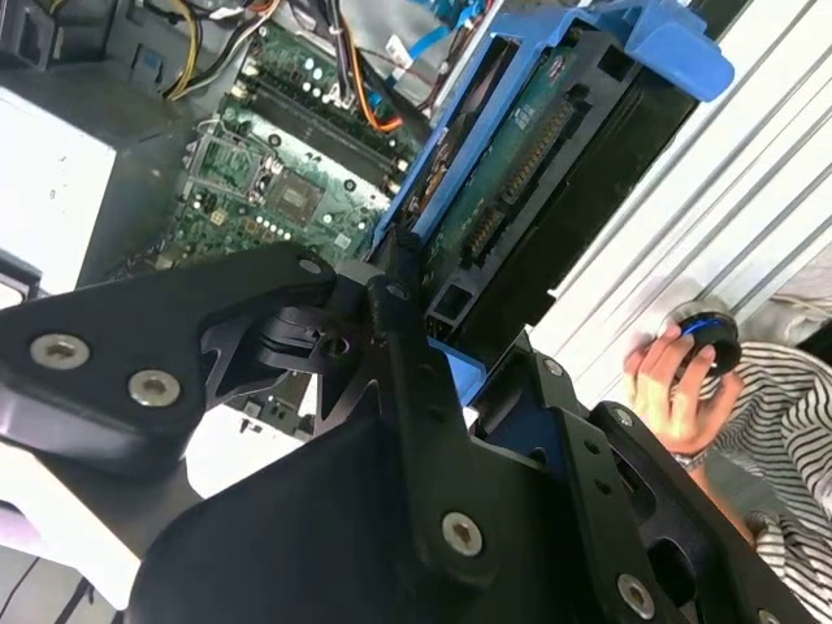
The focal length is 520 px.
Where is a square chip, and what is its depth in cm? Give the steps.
Position in the image: (293, 198)
Edge pixels: (273, 186), (314, 209)
Span in the image = √((314 - 273)² + (209 - 186)²) = 47 px
True span ≈ 4.2 cm
Distance = focal length · true span / span in the image = 520 · 4.2 / 47 = 46.5 cm
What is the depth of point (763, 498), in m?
0.907
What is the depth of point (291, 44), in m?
0.414
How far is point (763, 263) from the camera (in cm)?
49.3
